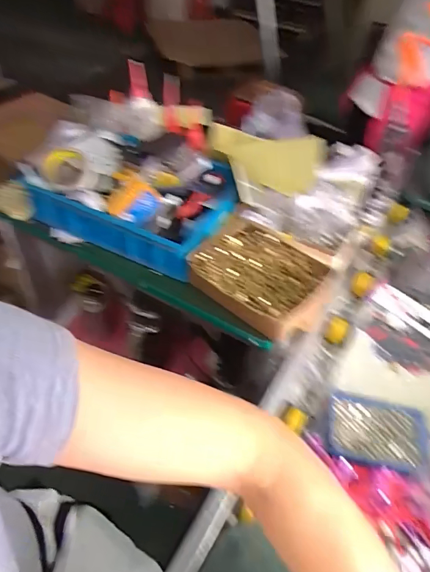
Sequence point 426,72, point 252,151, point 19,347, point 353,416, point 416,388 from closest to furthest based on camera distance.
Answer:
point 19,347
point 353,416
point 416,388
point 252,151
point 426,72

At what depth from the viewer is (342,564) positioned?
280 millimetres

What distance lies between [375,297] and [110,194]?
58.9 centimetres

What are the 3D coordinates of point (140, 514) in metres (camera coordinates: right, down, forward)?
(-0.200, 0.611, 1.134)

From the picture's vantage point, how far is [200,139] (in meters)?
1.005

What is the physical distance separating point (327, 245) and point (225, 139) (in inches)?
13.88

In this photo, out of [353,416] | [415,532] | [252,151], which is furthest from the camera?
[252,151]

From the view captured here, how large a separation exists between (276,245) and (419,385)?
36.2 centimetres

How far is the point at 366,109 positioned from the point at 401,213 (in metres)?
0.458

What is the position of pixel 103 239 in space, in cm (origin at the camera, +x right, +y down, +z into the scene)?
(-21.3, -8.9, 81.2)

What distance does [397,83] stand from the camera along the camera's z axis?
1.184 m

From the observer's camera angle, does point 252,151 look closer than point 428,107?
Yes

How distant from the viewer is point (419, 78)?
3.827 feet

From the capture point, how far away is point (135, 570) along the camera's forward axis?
54.6 centimetres

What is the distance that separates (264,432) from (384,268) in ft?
2.379

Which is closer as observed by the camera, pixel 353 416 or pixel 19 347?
pixel 19 347

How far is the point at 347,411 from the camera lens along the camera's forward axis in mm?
661

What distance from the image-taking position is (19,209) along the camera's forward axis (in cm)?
87.8

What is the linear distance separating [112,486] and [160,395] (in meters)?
1.024

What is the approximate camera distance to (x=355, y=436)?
2.107 ft

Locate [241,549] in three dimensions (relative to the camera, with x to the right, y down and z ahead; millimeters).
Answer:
(30, 299, 481)

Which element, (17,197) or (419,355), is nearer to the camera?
(419,355)

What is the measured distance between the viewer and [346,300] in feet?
2.794
